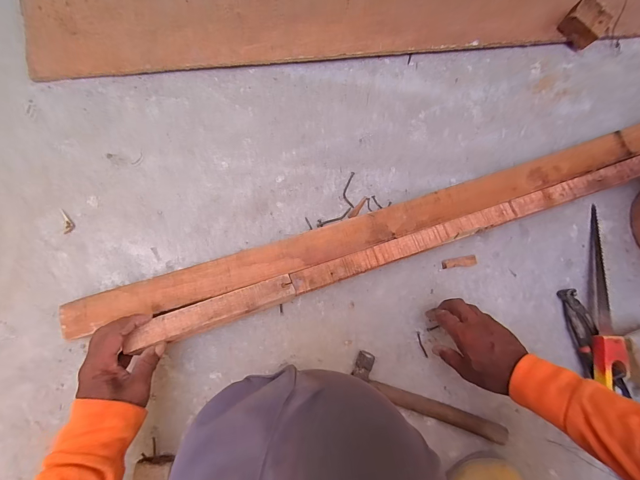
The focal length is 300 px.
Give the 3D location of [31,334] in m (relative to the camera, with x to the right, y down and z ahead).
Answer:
(-0.441, 0.145, 0.458)

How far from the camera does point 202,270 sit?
0.460 m

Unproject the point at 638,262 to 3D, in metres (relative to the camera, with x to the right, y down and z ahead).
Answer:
(0.622, 0.044, 0.586)

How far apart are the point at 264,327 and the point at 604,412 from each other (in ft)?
1.418

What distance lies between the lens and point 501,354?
0.390 m

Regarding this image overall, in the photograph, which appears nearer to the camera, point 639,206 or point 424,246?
point 424,246

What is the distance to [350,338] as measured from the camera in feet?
1.701

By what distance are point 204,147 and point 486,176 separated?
19.60 inches

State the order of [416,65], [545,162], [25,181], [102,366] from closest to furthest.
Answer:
[102,366]
[25,181]
[545,162]
[416,65]

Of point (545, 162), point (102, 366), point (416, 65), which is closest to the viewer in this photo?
point (102, 366)

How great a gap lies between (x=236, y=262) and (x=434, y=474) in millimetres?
377

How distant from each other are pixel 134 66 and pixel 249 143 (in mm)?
232

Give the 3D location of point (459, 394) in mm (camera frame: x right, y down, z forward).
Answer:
(247, 273, 531)

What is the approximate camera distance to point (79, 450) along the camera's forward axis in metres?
0.308

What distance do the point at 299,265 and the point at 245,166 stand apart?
208 millimetres

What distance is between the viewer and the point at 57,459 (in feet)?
0.985

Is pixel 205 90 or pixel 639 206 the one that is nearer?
pixel 205 90

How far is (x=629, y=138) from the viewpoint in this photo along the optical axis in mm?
565

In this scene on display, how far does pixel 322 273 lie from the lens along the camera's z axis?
0.473 m

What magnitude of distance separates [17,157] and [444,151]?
741 millimetres

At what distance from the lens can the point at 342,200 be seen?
545 mm

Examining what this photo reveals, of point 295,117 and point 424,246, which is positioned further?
point 295,117

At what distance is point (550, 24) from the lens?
2.082 ft
